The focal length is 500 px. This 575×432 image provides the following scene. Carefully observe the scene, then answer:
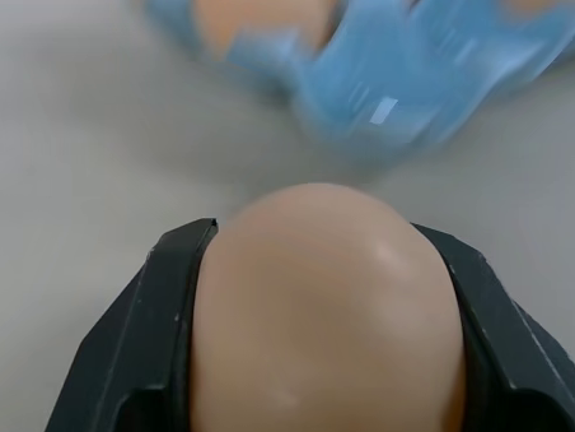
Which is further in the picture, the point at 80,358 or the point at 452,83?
the point at 452,83

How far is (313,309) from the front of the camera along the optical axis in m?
0.06

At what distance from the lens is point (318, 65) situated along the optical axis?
148 mm

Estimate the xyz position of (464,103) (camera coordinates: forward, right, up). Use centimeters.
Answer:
(12.9, 4.5, 2.9)

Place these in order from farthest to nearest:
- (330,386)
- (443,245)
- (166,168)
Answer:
(166,168) → (443,245) → (330,386)

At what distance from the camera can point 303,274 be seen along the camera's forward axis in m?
0.07

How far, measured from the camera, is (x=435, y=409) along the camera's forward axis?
6.2 cm

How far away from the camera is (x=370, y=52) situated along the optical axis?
153 millimetres

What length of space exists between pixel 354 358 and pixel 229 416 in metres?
0.02

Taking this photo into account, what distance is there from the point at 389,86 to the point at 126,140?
3.10 inches

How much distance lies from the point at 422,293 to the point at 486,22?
0.14 metres

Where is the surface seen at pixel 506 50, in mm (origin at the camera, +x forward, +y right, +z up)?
(142, 62, 47)

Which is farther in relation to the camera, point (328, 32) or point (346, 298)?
point (328, 32)

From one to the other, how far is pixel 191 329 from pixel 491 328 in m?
0.04

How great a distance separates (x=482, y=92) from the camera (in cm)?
13.4

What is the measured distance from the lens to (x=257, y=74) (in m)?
0.15

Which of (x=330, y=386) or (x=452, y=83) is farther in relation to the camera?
(x=452, y=83)

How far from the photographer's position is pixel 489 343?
0.06m

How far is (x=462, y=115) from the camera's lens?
12.7cm

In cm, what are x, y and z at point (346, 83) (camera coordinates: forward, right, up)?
(15.2, 1.8, 4.0)

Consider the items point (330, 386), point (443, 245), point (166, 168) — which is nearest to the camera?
point (330, 386)
